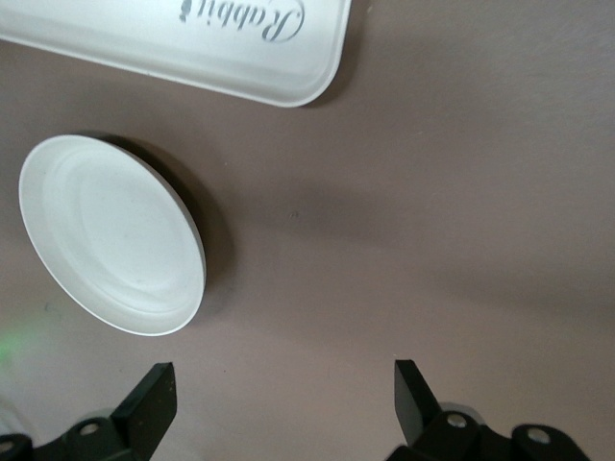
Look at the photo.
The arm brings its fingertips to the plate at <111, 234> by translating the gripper 178 mm left, 34 mm up and 199 mm forward.
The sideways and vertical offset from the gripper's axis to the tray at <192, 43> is 68 mm left and 176 mm up.
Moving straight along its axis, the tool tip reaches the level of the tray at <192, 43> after 108 mm.
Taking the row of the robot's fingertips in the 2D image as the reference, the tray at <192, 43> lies above it.
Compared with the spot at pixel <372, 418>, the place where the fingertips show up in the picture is higher.
